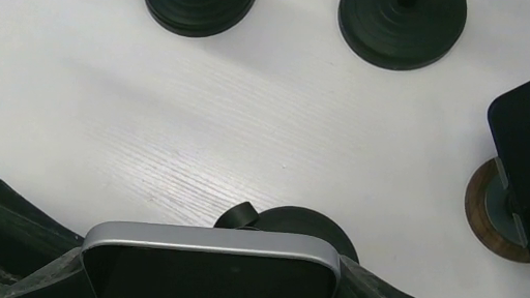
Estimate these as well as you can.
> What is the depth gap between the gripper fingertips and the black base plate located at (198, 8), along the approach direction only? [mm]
329 millimeters
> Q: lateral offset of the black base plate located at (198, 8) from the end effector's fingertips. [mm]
Left 14 millimeters
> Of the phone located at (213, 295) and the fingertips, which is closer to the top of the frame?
The fingertips
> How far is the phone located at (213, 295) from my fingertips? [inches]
1.1 inches
